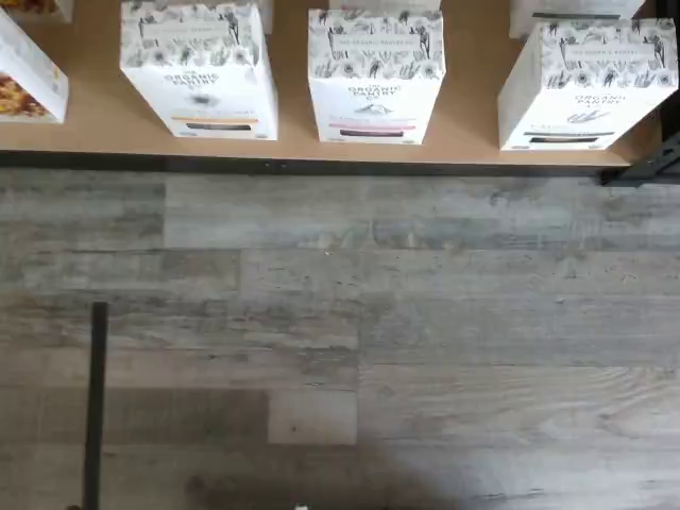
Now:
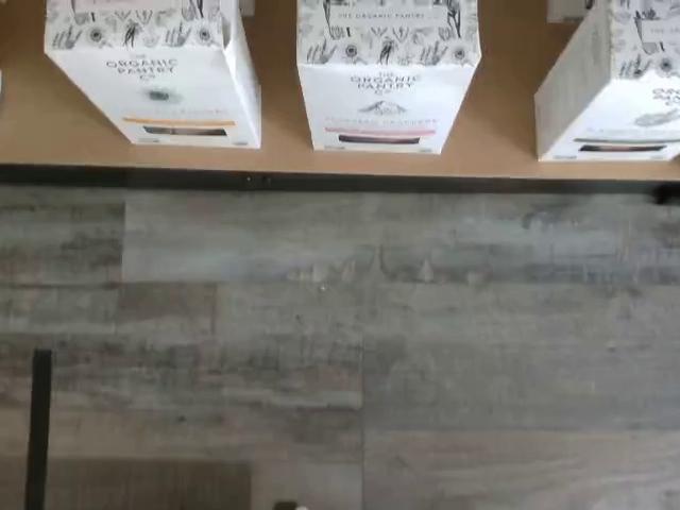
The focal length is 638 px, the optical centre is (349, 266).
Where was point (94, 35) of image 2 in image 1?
[157, 56]
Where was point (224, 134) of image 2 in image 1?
[249, 129]
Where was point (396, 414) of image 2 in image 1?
[385, 354]
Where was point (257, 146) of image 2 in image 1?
[275, 138]
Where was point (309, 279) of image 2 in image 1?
[315, 246]
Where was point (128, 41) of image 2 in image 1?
[183, 62]
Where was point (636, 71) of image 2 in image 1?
[560, 83]
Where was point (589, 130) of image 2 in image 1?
[533, 126]
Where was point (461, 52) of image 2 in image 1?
[430, 69]
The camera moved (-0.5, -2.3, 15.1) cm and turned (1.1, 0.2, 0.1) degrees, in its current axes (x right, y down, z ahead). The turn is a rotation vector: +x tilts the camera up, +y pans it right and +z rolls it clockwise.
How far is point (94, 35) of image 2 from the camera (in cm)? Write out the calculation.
Same point in image 1: (157, 56)
Lens distortion: small
With the camera's turn undone = (157, 56) rotated by (-1.1, -0.2, -0.1) degrees = (155, 70)
Parallax in x = 155 - 94 = 61 px
Pixels from centre = 155 - 349 = -194 px
Depth = (focal length * move right - pixels from centre * move ahead) / parallax = (638 * (-0.5) - (-194) * 15.1) / 61 = (-319 - (-2929.4)) / 61 = 2610.4 / 61 = 42.8 cm
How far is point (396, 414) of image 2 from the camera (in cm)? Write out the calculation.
Same point in image 1: (385, 354)
Lens distortion: small
With the camera's turn undone = (385, 354) rotated by (-1.1, -0.2, -0.1) degrees = (383, 366)
Parallax in y = 366 - 414 = -48 px
Pixels from centre = 366 - 266 = 100 px
Depth = (focal length * move down - pixels from centre * move ahead) / parallax = (638 * (-2.3) - 100 * 15.1) / (-48) = (-1467.4 - 1510) / (-48) = -2977.4 / (-48) = 62.0 cm
